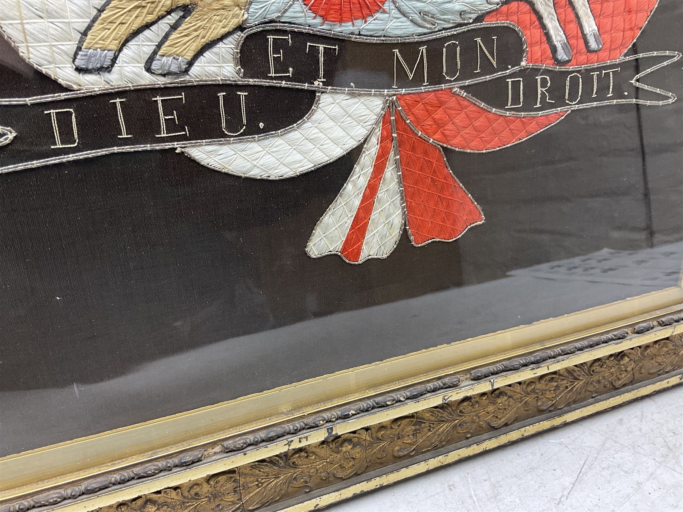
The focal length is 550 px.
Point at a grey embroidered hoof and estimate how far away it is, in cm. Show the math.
Position in the image: (93, 59)
Opposite edges: (74, 61), (113, 57)
Size in the image = √((113 - 74)² + (61 - 57)²) = 39 px
Actual size ≈ 2.2 cm
Distance = focal length · actual size / size in the image = 550 · 2.2 / 39 = 31.0 cm
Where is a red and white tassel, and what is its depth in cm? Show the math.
Position in the image: (393, 198)
Opposite edges: (307, 252), (447, 164)
Size in the image = √((447 - 307)² + (252 - 164)²) = 165 px
Actual size ≈ 11.6 cm
Distance = focal length · actual size / size in the image = 550 · 11.6 / 165 = 38.7 cm
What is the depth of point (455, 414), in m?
0.44
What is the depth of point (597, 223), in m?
0.46
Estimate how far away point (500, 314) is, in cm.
44.4
